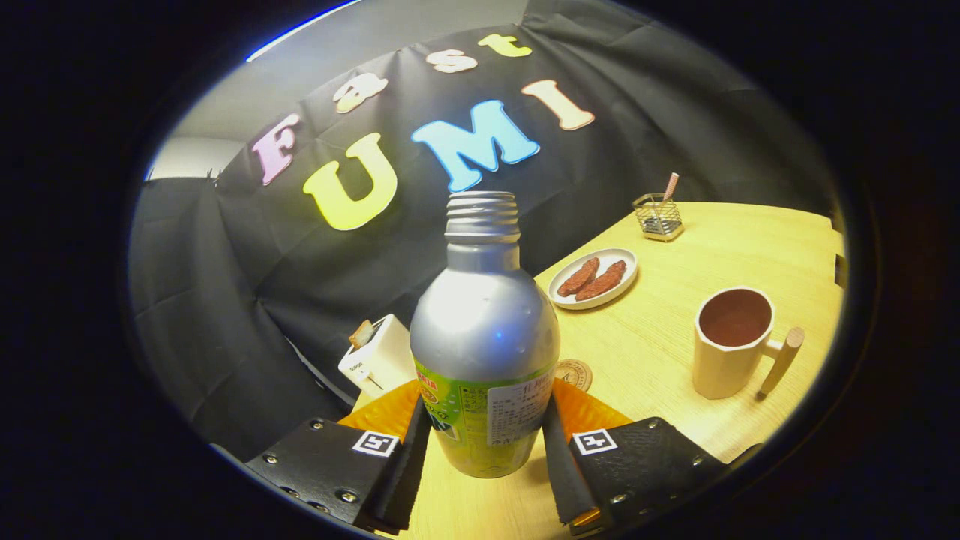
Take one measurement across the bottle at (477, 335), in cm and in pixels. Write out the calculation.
Physical span ~ 5.6 cm
Opposite edges: (410, 335), (559, 335)
Apparent span = 559 - 410 = 149 px
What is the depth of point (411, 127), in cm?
63.0
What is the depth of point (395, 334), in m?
0.479
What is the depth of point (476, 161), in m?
0.687
